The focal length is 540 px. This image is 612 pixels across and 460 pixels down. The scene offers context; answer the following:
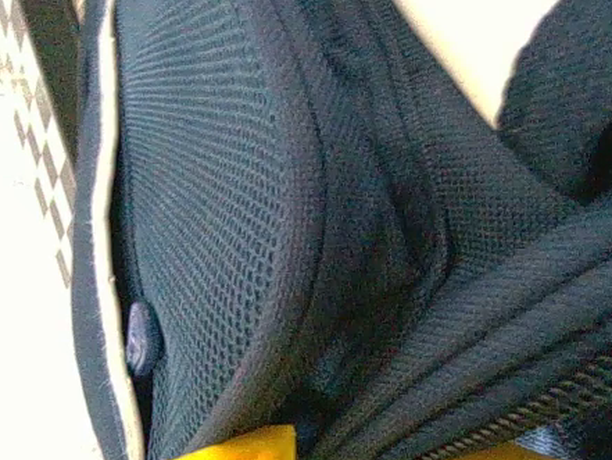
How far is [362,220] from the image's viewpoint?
90mm

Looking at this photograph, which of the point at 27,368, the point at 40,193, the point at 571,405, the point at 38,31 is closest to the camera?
the point at 571,405

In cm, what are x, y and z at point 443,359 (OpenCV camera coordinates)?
(1.8, 1.7, 7.1)

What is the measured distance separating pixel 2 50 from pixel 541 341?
2.131 ft

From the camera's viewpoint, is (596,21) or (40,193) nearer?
(596,21)

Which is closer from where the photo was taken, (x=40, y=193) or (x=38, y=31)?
(x=38, y=31)

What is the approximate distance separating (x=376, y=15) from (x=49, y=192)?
512 mm

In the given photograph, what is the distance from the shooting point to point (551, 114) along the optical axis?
0.075m

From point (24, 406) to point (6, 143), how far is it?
1.083 ft

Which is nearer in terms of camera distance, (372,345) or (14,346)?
(372,345)

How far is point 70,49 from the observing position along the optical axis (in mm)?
483

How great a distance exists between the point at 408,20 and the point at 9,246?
0.710m

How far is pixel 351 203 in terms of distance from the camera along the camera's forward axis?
0.089m

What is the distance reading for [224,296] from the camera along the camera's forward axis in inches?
3.88

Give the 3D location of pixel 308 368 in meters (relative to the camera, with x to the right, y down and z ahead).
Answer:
(0.001, 0.023, 0.088)

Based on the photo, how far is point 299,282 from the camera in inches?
3.26

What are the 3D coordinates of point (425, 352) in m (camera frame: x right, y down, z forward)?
(0.016, 0.017, 0.073)

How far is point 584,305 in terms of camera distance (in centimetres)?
5.8

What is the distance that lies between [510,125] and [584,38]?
17 millimetres

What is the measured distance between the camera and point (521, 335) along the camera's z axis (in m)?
0.063

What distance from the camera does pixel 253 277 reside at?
0.091m

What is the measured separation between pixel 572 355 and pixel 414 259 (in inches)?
1.35

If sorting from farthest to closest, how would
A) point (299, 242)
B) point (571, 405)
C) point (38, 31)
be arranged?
point (38, 31) → point (299, 242) → point (571, 405)
